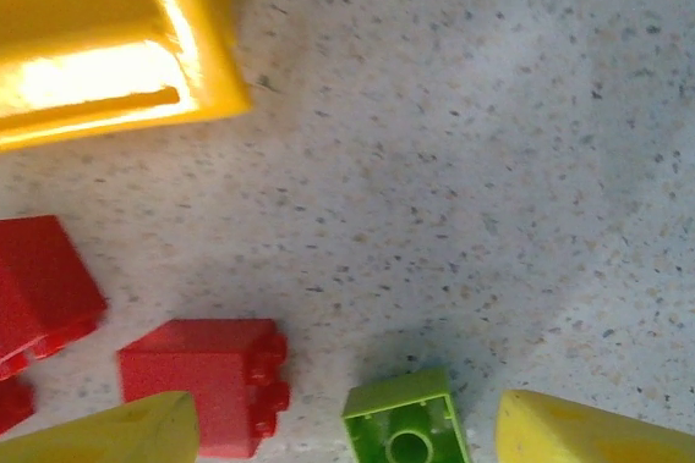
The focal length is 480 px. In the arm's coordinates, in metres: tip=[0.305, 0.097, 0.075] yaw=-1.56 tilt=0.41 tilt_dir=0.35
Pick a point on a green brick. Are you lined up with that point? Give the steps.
Green brick: pixel (403, 425)
Where the gripper would land: (372, 330)
Offset right in the image: about 0.011 m
Offset up in the image: about -0.023 m
Image right, in the arm's axes = (cos(yaw), sin(yaw)) = (cos(-1.56), sin(-1.56)) = (0.011, -1.000)
Image up, in the arm's axes = (-sin(yaw), cos(yaw)) = (1.000, 0.011)
Move = offset right * image right + offset up * image up = 0.011 * (0.011, -1.000) + (-0.023) * (1.000, 0.011) = (-0.023, -0.011) m
Goal = tip + move = (0.305, 0.097) + (-0.023, -0.011) = (0.282, 0.086) m
Length of the move = sqrt((-0.023)^2 + (-0.011)^2) = 0.025 m
Lined up (within 0.02 m)? 0.025 >= 0.02, so no
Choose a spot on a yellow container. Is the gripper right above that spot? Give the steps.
Yellow container: pixel (76, 38)
Where the gripper would land: (372, 330)
Offset right in the image: about -0.066 m
Offset up in the image: about 0.082 m
Image right, in the arm's axes = (cos(yaw), sin(yaw)) = (cos(-1.56), sin(-1.56)) = (0.011, -1.000)
Image up, in the arm's axes = (-sin(yaw), cos(yaw)) = (1.000, 0.011)
Move = offset right * image right + offset up * image up = -0.066 * (0.011, -1.000) + 0.082 * (1.000, 0.011) = (0.081, 0.067) m
Goal = tip + move = (0.305, 0.097) + (0.081, 0.067) = (0.386, 0.164) m
Length of the move = sqrt(0.081^2 + 0.067^2) = 0.105 m
Lined up (within 0.02 m)? 0.105 >= 0.02, so no
